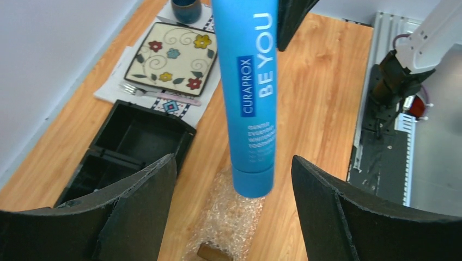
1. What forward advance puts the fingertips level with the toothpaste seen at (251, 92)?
0.5 inches
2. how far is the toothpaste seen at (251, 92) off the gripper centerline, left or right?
right by 0.4 inches
